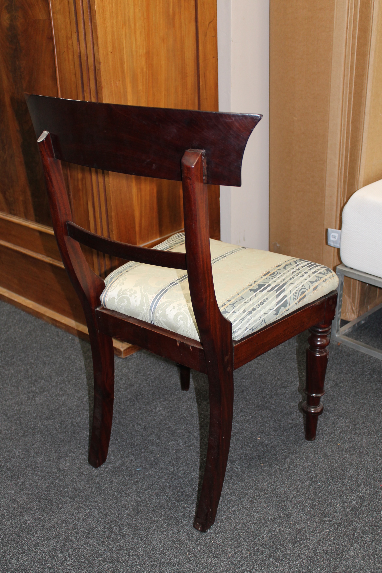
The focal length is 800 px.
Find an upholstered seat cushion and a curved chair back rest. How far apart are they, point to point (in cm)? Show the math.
Upholstered seat cushion: at (233, 284), depth ≈ 180.9 cm
Curved chair back rest: at (142, 137), depth ≈ 152.1 cm
Gap in the image plane ≈ 33.4 cm
Depth gap = 180.9 − 152.1 = 28.8 cm
Distance = √(gap in the image plane² + depth gap²) = √(33.4² + 28.8²) = 44.1 cm
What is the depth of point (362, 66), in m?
2.332
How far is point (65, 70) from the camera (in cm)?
224.8
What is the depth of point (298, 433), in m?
2.146
